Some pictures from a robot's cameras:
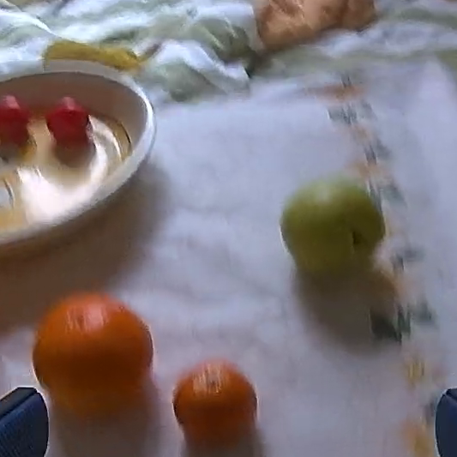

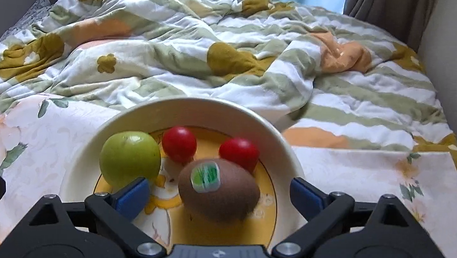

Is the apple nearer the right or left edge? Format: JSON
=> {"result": "left"}
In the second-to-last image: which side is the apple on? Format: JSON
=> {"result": "right"}
